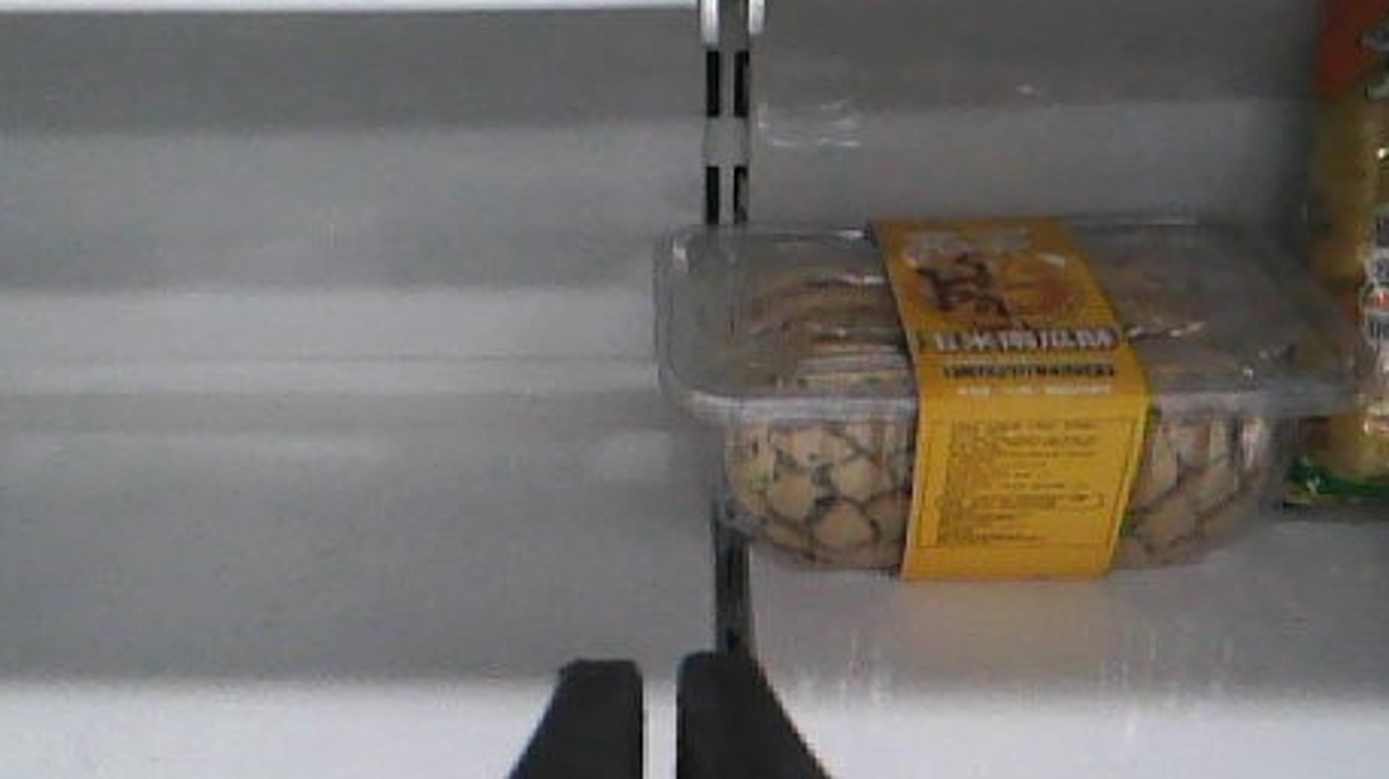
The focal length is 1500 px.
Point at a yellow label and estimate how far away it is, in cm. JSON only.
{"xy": [1032, 389], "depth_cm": 48.5}
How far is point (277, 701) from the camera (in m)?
0.503
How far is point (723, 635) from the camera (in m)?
0.531
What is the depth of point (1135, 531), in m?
0.528
